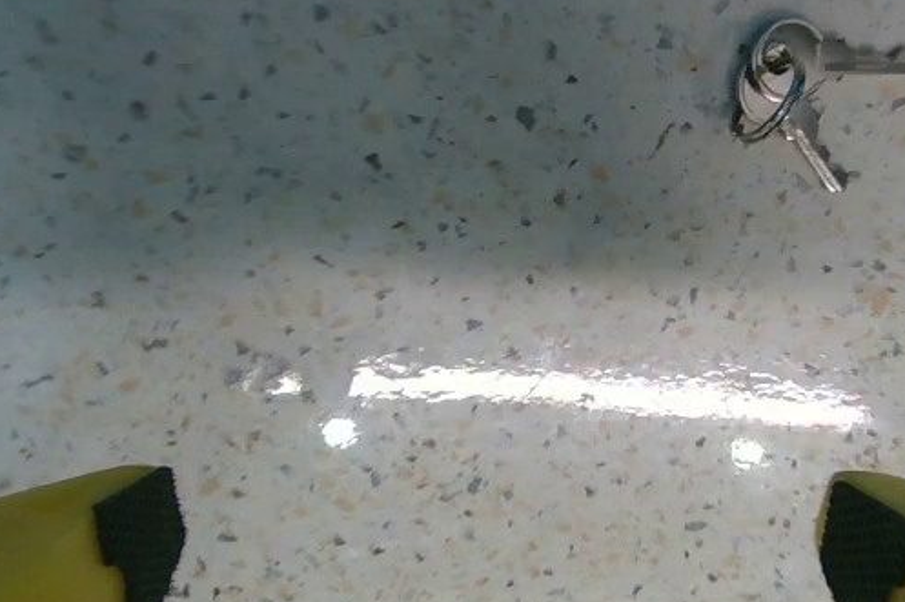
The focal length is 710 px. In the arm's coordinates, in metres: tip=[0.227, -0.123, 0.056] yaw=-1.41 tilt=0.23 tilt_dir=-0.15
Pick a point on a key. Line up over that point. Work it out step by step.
Key: pixel (793, 90)
Spot straight below the gripper: (478, 364)
Error right in the picture: about 0.056 m
Error up in the picture: about 0.052 m
Picture right, in the arm's axes = (cos(yaw), sin(yaw)) = (cos(-1.41), sin(-1.41)) = (0.160, -0.987)
Picture up, in the arm's axes = (-sin(yaw), cos(yaw)) = (0.987, 0.160)
Move = error right * picture right + error up * picture up = 0.056 * (0.160, -0.987) + 0.052 * (0.987, 0.160) = (0.060, -0.047) m
New position = tip + move = (0.227, -0.123) + (0.060, -0.047) = (0.287, -0.170) m
Length of the move = sqrt(0.060^2 + (-0.047)^2) = 0.076 m
Lined up already (within 0.02 m)? 0.076 >= 0.02, so no
